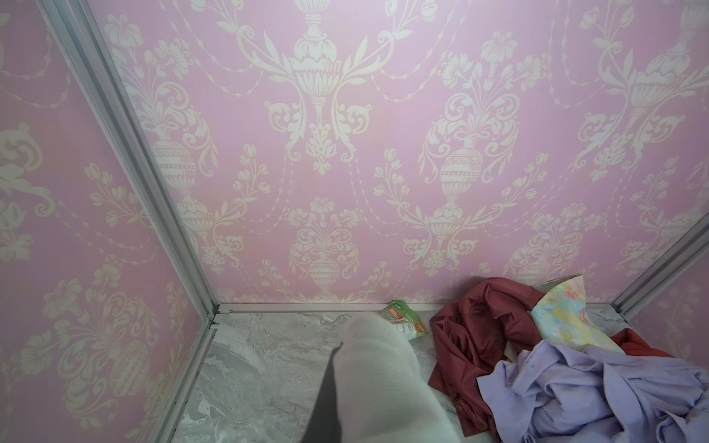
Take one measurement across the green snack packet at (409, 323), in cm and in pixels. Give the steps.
Actual size ≈ 11.3 cm
Endpoints: (388, 305), (423, 335)
Size in the image = √((423 - 388)² + (335 - 305)²) = 46 px
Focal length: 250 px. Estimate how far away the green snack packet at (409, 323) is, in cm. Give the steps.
Distance from the camera = focal length · actual size / size in the image = 250 · 11.3 / 46 = 61.4 cm
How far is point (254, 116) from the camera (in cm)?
42.9
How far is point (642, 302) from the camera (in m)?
0.700
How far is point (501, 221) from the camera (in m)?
0.564
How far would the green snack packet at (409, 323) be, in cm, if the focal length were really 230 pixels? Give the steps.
Distance from the camera = focal length · actual size / size in the image = 230 · 11.3 / 46 = 56.5 cm
